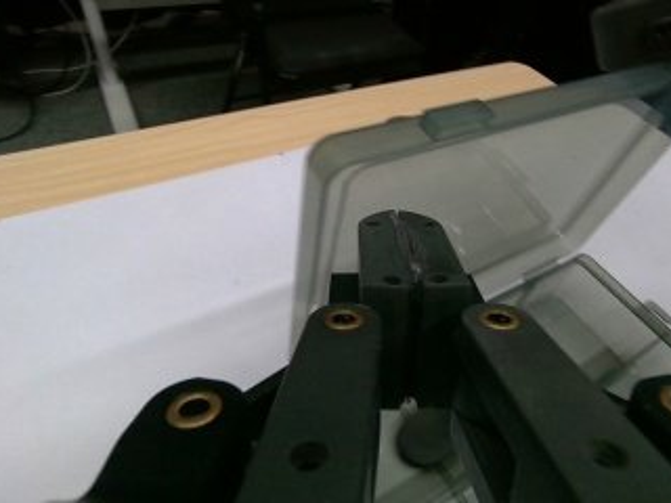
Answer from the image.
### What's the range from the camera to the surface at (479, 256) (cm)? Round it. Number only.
24

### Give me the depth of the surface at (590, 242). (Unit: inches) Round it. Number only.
13

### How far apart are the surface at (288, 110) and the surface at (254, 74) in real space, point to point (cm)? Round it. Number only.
125

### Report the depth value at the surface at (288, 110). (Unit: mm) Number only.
460

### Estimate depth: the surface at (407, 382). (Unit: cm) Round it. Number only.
9

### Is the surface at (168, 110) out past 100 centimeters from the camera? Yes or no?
Yes.

